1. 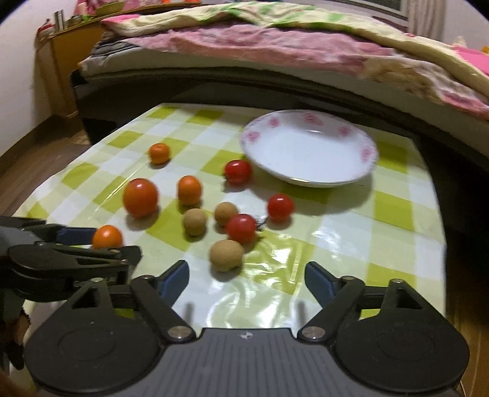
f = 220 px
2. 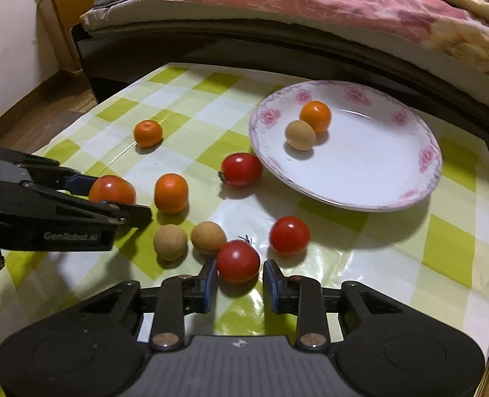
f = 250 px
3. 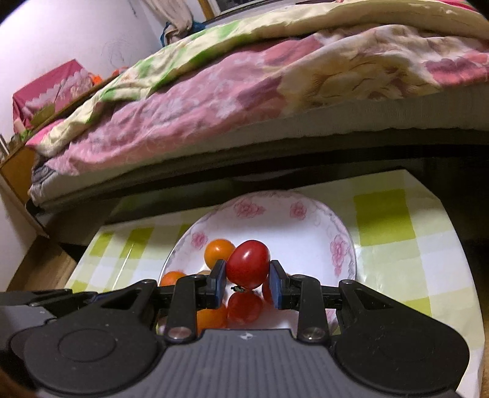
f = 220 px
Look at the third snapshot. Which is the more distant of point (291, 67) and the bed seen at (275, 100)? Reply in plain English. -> the bed seen at (275, 100)
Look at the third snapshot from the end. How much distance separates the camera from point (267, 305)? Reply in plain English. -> About 7.0 inches.
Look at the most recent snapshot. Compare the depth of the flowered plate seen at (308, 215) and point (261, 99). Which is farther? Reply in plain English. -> My answer is the flowered plate seen at (308, 215).
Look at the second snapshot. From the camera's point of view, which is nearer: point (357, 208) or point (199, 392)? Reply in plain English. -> Point (199, 392), it seems.
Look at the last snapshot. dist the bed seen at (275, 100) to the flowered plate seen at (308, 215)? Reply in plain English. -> Straight line: 4.3 inches.
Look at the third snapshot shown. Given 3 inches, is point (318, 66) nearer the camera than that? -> no
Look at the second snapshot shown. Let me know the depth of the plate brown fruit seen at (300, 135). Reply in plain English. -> Somewhere near 8.7 inches.
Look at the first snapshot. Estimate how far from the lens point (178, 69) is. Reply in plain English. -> 17.3 inches.
